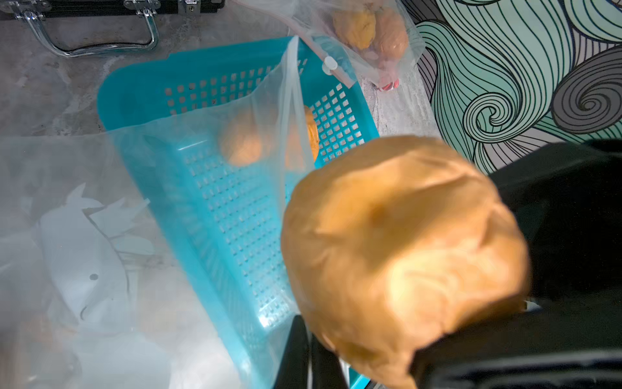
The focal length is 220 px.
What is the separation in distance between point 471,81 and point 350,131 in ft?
1.371

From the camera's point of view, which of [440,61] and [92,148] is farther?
[440,61]

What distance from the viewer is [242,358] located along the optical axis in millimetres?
189

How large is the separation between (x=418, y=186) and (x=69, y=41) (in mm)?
375

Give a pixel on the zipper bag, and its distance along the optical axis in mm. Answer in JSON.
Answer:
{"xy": [236, 141], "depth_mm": 279}

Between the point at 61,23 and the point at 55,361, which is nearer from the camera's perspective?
the point at 55,361

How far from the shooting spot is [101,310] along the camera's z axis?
0.225 m

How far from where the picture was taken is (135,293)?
0.785 feet

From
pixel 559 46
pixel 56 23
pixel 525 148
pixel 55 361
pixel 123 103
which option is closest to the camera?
pixel 123 103

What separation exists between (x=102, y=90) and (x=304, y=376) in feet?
0.738

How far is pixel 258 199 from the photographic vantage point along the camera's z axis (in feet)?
1.023

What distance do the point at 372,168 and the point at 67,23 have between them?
14.61 inches

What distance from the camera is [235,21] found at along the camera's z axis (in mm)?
327

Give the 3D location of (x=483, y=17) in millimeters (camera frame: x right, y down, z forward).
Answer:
(367, -352, 452)

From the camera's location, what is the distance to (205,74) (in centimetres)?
20.8

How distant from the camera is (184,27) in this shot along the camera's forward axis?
11.58 inches

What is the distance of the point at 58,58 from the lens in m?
0.228

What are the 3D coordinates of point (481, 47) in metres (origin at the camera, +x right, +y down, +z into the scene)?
(0.380, -0.309, 0.475)

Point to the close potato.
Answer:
(403,252)
